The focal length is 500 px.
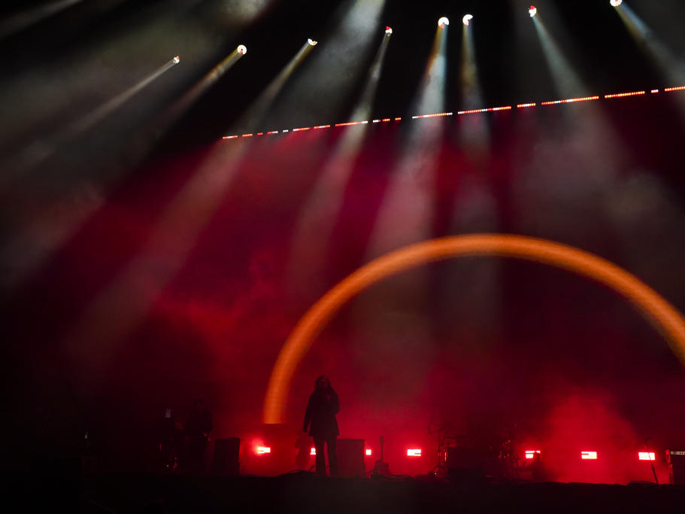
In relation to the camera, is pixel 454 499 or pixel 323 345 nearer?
pixel 454 499

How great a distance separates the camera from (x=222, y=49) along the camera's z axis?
26.6 ft

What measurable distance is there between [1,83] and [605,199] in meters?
10.3

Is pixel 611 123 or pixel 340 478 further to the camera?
pixel 611 123

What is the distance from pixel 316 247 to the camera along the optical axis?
10908 mm

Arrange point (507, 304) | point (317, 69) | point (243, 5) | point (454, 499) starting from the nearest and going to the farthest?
point (454, 499) < point (243, 5) < point (317, 69) < point (507, 304)

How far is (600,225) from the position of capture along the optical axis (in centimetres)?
974

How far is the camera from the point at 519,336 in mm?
10024

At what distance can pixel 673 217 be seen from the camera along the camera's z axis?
9.39m

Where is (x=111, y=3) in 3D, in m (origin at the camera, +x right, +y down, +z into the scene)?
(-3.14, -3.45, 6.84)

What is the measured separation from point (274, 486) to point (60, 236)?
271 inches

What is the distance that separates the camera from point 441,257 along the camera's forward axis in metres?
10.5

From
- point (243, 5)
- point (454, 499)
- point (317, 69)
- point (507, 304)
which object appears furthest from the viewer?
point (507, 304)

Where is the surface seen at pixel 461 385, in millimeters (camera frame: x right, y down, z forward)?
(2365, 2559, 10074)

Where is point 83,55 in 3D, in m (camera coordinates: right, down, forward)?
(-3.83, -2.98, 7.42)

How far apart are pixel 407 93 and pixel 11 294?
735 cm

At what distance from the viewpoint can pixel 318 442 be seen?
6.46 m

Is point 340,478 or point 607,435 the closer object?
point 340,478

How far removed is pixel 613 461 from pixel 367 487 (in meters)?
6.70

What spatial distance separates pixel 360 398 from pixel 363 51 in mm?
6598

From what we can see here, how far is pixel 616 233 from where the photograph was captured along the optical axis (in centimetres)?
968

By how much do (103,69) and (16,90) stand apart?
127 centimetres

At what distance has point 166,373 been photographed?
10.1 m
